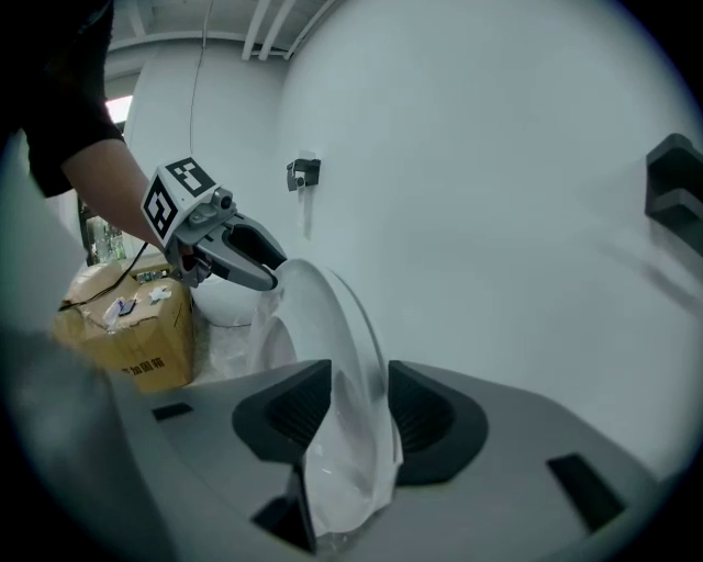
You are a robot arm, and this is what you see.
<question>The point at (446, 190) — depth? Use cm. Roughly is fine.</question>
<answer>30 centimeters.</answer>
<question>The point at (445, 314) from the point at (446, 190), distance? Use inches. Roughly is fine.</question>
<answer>11 inches.</answer>
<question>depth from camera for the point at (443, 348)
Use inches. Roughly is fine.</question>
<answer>14 inches.</answer>
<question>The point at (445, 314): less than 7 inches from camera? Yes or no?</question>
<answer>No.</answer>
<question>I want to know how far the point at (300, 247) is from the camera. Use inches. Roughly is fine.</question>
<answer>38 inches.</answer>
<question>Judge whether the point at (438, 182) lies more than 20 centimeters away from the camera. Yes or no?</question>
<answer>Yes.</answer>
